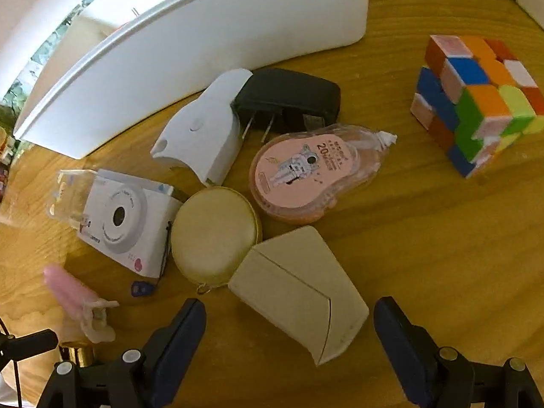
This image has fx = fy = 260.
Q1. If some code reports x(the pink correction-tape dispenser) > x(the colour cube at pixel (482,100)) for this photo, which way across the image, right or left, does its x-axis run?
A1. Left.

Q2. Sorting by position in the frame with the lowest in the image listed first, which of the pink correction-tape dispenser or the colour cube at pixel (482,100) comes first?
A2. The pink correction-tape dispenser.

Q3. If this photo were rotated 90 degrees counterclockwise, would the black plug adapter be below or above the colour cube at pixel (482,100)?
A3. Below.

